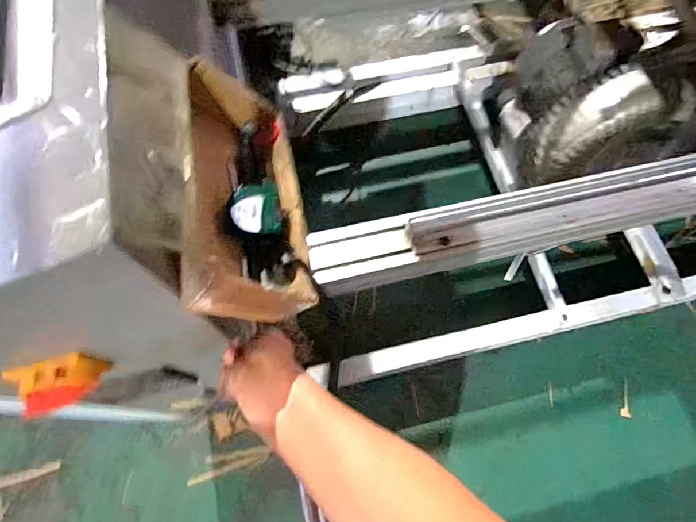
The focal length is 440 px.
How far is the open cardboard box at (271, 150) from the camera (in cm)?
42.6
